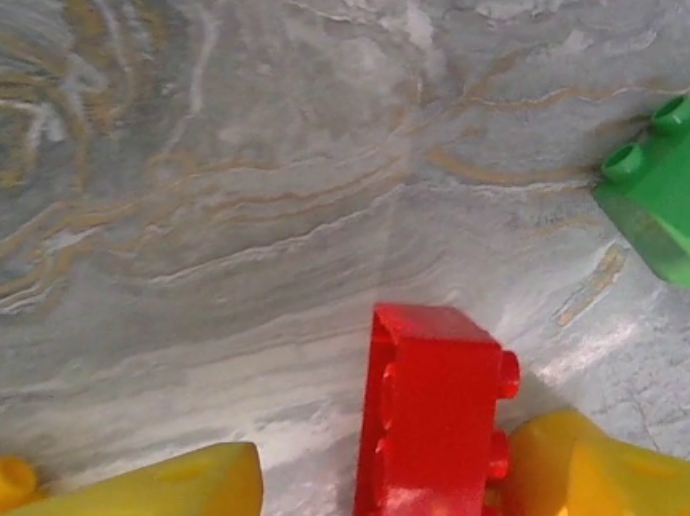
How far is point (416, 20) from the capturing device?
5.20 inches

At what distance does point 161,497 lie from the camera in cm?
7.5

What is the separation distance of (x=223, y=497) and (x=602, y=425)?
105 millimetres

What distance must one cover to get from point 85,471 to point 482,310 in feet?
0.30

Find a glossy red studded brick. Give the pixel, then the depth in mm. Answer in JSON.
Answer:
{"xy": [427, 462], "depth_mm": 113}

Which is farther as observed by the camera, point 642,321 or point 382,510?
point 642,321

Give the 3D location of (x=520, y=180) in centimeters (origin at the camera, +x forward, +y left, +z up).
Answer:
(13.9, -4.0, 1.8)

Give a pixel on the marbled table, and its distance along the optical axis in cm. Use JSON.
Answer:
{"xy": [204, 141], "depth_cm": 13.2}

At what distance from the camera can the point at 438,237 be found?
0.457 feet

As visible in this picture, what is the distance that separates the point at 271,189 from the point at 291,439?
5.5 centimetres

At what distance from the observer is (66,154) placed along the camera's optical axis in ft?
0.43

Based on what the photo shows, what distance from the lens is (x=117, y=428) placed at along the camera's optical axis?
139mm

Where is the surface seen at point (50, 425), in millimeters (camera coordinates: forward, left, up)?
(137, 61, -35)

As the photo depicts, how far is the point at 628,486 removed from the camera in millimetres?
71

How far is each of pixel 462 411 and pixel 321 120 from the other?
0.07 meters

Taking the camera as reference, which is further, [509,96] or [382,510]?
[509,96]

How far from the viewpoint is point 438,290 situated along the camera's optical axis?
14.1 cm

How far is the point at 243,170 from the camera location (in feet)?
0.44
